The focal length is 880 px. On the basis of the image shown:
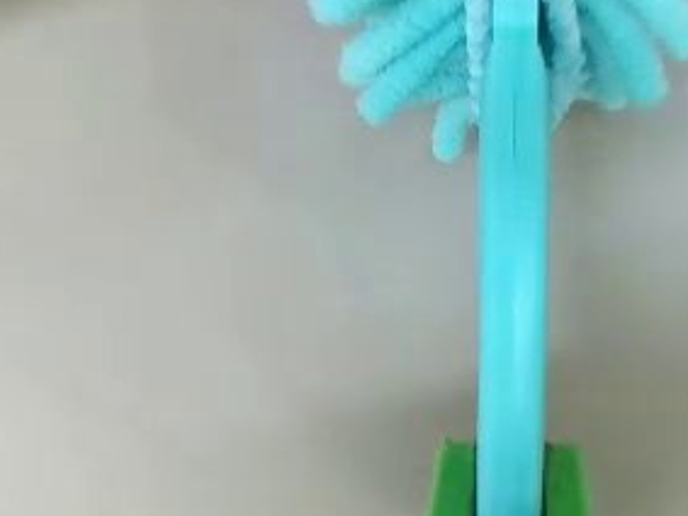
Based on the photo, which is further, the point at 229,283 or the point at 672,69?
the point at 229,283

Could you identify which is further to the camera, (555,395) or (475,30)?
(555,395)

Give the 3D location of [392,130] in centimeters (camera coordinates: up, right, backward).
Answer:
(3.2, 1.2, -21.5)

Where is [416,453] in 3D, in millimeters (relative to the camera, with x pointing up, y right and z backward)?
(-51, 18, -224)

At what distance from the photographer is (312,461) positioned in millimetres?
233

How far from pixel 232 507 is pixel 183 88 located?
11.7cm

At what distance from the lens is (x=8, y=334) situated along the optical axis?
25.9cm

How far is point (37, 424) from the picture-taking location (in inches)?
10.24

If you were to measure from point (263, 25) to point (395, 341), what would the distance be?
0.290ft

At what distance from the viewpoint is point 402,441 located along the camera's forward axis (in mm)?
225

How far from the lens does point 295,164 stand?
0.736ft

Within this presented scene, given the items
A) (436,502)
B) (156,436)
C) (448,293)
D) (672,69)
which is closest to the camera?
(436,502)

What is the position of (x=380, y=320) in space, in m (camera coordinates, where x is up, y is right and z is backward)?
(-0.016, 0.009, -0.222)

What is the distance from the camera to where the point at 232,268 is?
0.233m

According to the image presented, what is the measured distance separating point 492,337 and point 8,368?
19.1cm

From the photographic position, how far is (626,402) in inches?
8.10

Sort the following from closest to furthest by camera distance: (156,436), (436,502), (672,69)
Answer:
(436,502) → (672,69) → (156,436)

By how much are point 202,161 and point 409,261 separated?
62 millimetres

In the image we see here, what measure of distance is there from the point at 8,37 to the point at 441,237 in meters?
0.144

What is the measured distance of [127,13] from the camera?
23.5 centimetres

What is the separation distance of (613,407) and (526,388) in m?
0.100

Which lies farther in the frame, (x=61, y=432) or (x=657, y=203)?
(x=61, y=432)

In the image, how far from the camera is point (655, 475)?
206 mm
